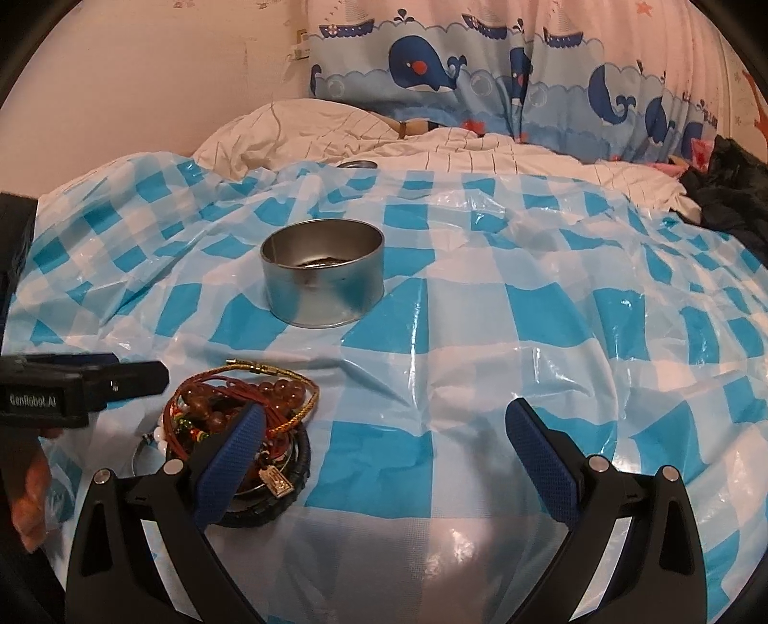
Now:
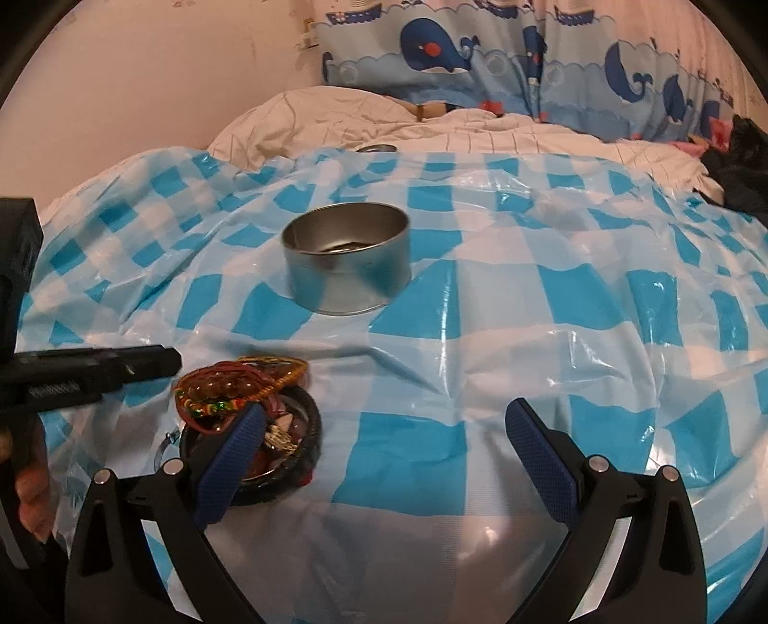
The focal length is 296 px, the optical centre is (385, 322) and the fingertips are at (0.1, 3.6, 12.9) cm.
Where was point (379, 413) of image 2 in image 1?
[350, 422]
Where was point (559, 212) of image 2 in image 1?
[531, 233]
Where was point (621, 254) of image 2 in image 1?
[589, 273]
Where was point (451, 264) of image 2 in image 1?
[422, 282]
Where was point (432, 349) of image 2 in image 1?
[401, 363]
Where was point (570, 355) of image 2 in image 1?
[534, 370]
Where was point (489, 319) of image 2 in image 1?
[456, 335]
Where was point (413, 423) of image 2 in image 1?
[381, 432]
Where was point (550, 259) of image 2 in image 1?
[518, 279]
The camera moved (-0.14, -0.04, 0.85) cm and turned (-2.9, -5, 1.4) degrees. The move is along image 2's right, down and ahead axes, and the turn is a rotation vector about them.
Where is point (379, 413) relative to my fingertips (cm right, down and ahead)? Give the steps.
Same point in image 1: (350, 422)
Lens distortion: small
With the camera's turn undone = (350, 422) rotated by (2.9, 5, -1.4) degrees = (379, 406)
Parallax in y = 406 − 413 = -7 px, too small to triangulate
Estimated depth ≈ 14.9 cm
Right of the camera = (x − centre x) × depth ÷ focal length = (379 − 385) × 14.9 ÷ 296 = -0.3 cm
Down from the camera = (y − centre y) × depth ÷ focal length = (413 − 322) × 14.9 ÷ 296 = 4.6 cm
From the fingertips = (right, down, depth) − fingertips = (-0.3, 4.6, 14.9) − (0.1, 3.6, 12.9) = (-0.4, 1.0, 2.0) cm
Is that point where the fingertips would close? no
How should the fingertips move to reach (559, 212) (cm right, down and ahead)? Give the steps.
Same point in image 1: (531, 233)
Lens distortion: too large to triangulate
Estimated depth ≈ 24.2 cm
Right of the camera ≈ 17.3 cm
Down from the camera ≈ -10.9 cm
From the fingertips = (right, down, depth) − fingertips = (17.3, -10.9, 24.2) − (0.1, 3.6, 12.9) = (17.2, -14.5, 11.3) cm
Is that point where the fingertips would close? no
